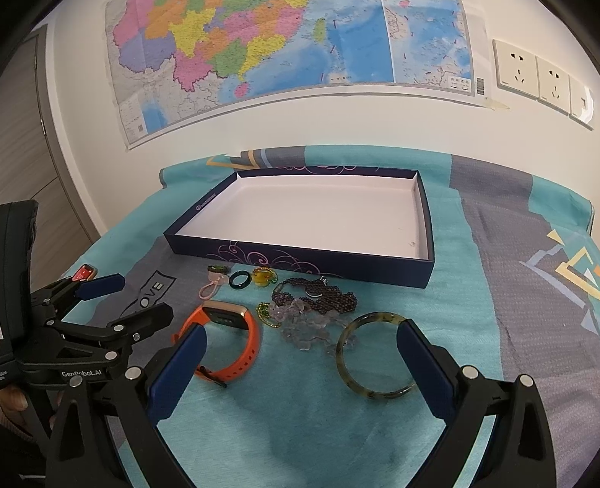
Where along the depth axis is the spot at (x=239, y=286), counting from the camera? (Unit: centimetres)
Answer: Depth: 21.2cm.
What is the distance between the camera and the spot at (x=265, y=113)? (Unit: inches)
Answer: Close to 15.6in.
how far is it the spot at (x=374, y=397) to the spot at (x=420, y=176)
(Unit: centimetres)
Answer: It comes to 26.7cm.
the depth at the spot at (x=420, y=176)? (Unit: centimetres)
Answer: Looks like 27.3cm.
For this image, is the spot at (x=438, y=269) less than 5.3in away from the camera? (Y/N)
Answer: N
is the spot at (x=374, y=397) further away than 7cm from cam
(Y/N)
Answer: Y
